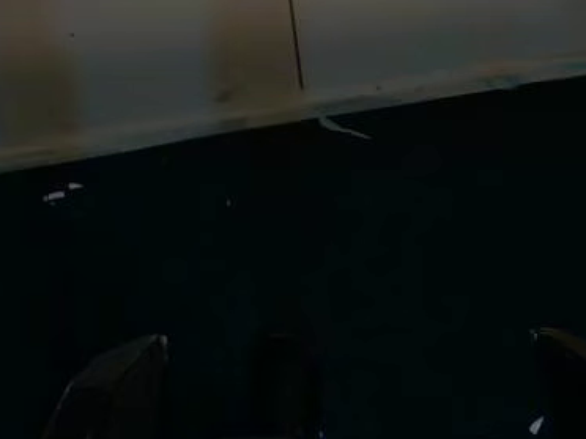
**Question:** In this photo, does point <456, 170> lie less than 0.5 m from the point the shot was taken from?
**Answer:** No

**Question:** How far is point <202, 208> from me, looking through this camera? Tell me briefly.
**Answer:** Close to 0.708 m.

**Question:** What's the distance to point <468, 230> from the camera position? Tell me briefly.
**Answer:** Approximately 0.690 m.

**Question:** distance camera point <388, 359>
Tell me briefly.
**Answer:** Somewhere near 0.666 m.

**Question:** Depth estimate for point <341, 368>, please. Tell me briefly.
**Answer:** About 0.666 m from the camera.

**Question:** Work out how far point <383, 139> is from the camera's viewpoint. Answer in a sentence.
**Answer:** It's 0.712 m away.

